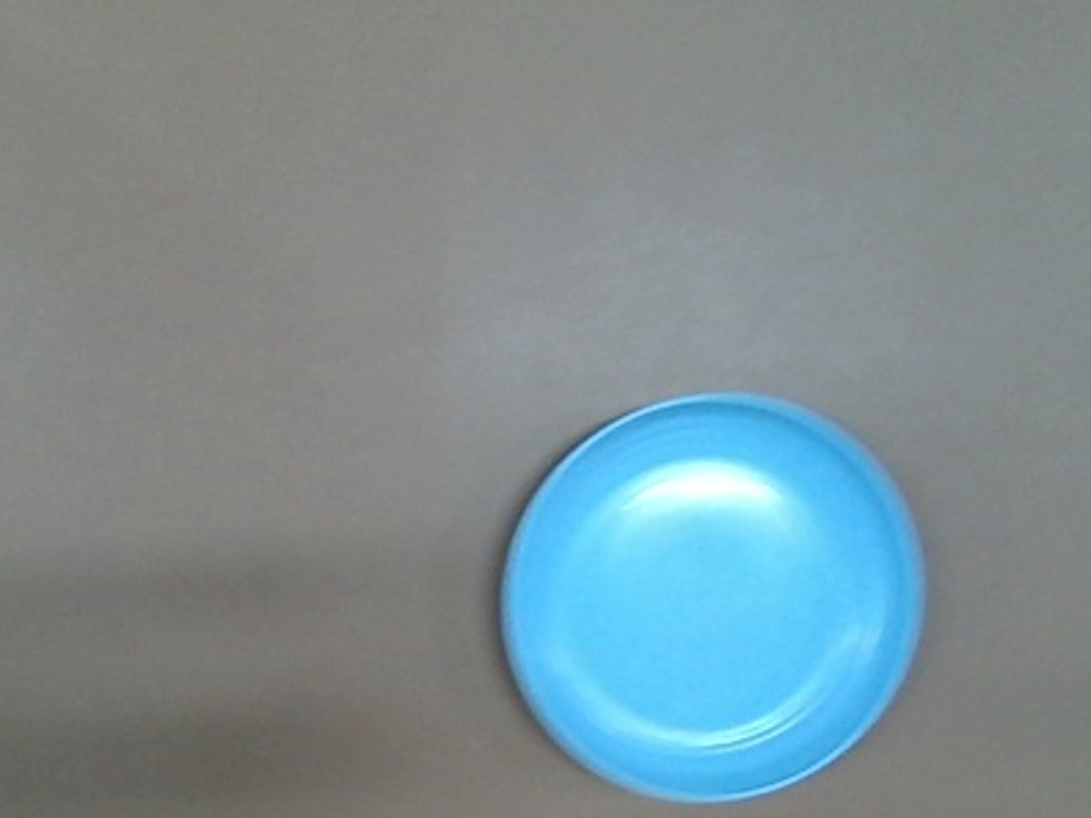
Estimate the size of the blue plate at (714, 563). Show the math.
Real size ≈ 19.9 cm
Edge pixels: (505, 597), (921, 597)
Apparent size = 921 − 505 = 416 px
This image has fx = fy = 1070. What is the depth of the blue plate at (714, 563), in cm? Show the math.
Distance from the camera = focal length × real size / apparent size = 1070 × 19.9 / 416 = 51.2 cm
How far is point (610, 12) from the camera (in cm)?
49.5
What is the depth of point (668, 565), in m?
0.525
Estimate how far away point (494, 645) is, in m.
0.534
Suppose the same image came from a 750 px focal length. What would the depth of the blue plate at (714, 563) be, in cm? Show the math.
Distance from the camera = focal length × real size / apparent size = 750 × 19.9 / 416 = 35.9 cm
